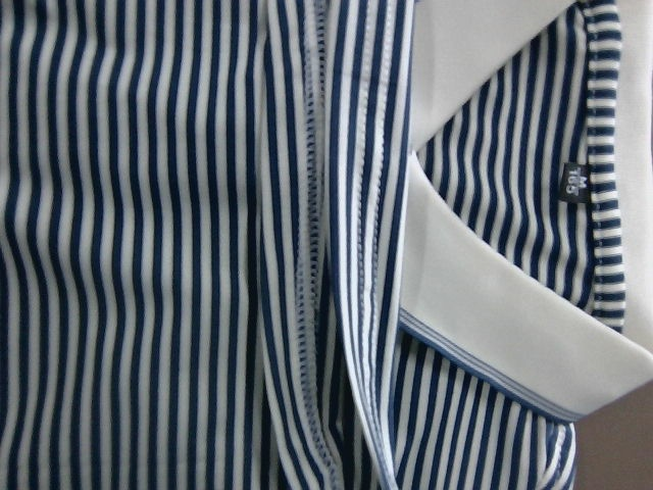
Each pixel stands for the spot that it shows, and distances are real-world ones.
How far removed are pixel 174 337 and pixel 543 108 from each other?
0.152 m

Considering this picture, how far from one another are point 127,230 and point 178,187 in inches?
0.84

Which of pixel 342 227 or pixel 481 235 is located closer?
pixel 342 227

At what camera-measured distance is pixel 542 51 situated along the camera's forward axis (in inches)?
6.68

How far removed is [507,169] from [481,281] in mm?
42

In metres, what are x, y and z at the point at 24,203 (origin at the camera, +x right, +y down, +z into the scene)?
(-0.096, -0.013, 0.149)

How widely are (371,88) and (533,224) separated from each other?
0.251 ft

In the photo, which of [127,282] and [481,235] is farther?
[481,235]

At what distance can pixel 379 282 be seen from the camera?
0.518 ft

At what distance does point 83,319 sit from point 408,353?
0.362 ft

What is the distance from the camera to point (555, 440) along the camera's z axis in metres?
0.171

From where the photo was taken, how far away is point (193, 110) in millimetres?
153

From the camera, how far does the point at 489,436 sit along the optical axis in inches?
6.74

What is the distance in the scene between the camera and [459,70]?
16.3 cm

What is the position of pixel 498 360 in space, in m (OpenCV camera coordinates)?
(0.061, 0.042, 0.169)

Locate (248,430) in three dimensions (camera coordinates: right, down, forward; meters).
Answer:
(-0.027, 0.063, 0.158)

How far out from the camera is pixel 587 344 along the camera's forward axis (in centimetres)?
16.9

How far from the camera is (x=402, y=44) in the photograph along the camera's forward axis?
15.5 centimetres

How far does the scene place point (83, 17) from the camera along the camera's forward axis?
0.150 metres

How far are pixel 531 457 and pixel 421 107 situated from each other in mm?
130
